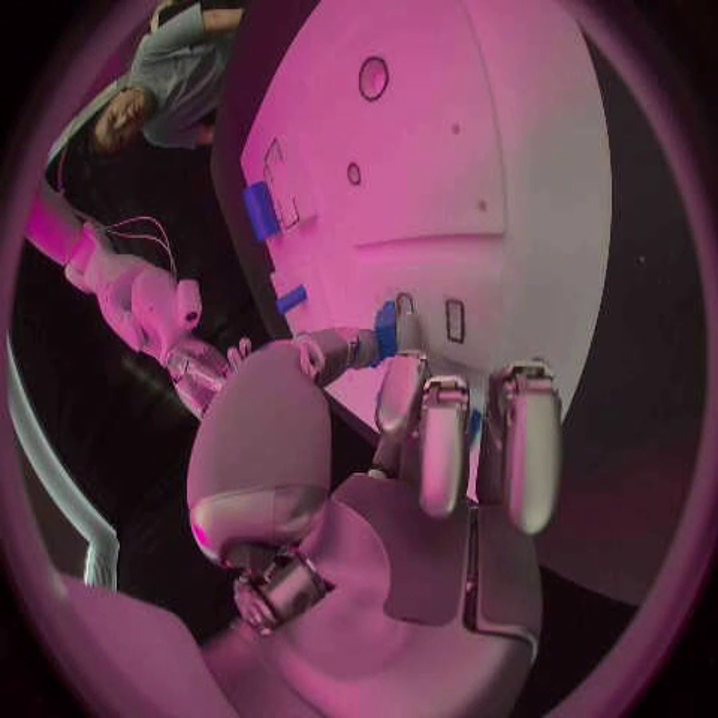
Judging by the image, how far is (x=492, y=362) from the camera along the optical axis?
0.111 metres

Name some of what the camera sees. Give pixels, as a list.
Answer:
- small blue plastic peg (386, 331)

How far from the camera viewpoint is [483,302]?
0.100 metres

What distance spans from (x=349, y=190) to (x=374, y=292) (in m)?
0.066

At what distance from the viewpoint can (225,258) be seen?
0.488m

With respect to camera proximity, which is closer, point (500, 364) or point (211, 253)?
point (500, 364)

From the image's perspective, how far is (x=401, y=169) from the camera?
9.3cm

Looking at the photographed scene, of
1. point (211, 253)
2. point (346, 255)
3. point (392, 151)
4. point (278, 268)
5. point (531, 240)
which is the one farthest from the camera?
point (211, 253)

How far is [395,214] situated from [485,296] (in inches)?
2.59

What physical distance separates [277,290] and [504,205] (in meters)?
0.321

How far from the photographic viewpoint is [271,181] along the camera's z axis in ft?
0.555

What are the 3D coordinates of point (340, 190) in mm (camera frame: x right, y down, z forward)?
(-17, -102, 130)

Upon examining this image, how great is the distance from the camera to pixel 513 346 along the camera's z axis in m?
0.098

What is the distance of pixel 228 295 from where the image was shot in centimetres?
54.6

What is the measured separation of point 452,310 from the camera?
0.114 meters

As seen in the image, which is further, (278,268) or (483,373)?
(278,268)

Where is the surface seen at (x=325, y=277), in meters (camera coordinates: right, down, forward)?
(-0.039, -0.070, 0.200)

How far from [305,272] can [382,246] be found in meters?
0.121
